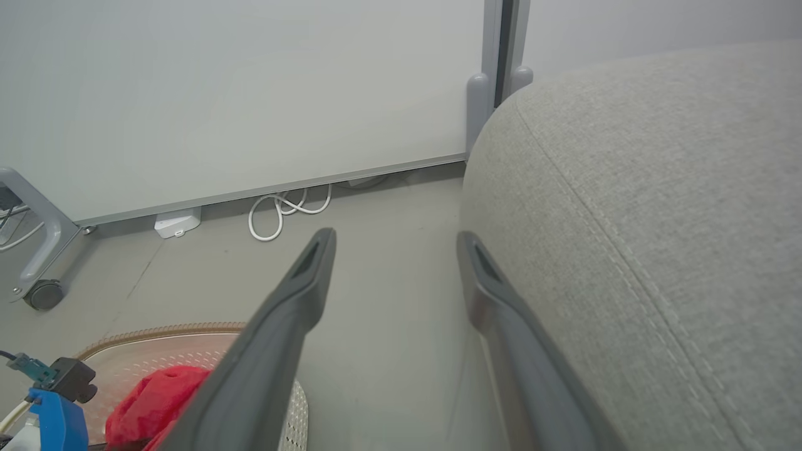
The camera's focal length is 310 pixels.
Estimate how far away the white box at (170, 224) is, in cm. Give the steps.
Real size ≈ 10.0 cm
Endpoints: (154, 227), (199, 219)
Size in pixels = √((199 − 154)² + (227 − 219)²) = 46 px
Distance from the camera = focal length × real size / size in pixels = 310 × 10.0 / 46 = 67.4 cm
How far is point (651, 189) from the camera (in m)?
0.152
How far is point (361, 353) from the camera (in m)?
0.465
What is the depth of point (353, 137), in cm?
60.4
